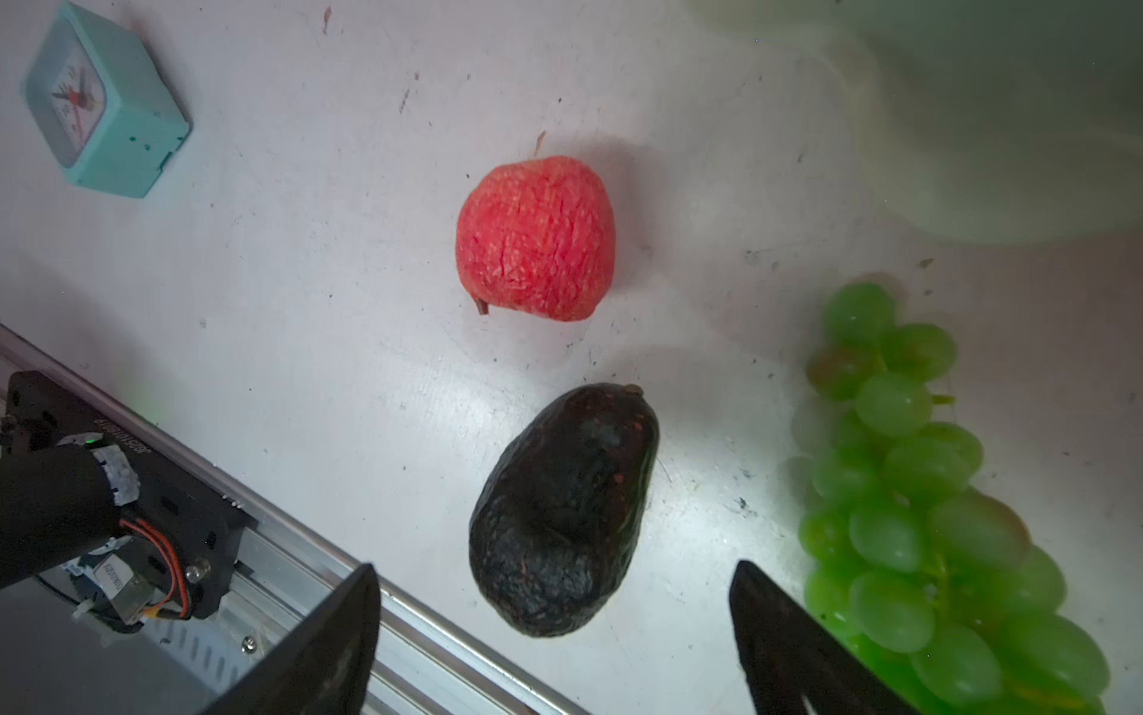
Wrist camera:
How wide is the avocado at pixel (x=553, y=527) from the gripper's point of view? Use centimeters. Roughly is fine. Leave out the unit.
5
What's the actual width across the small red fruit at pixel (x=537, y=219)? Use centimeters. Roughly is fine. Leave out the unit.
5
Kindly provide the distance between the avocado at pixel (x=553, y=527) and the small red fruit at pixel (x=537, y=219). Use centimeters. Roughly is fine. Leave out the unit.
9
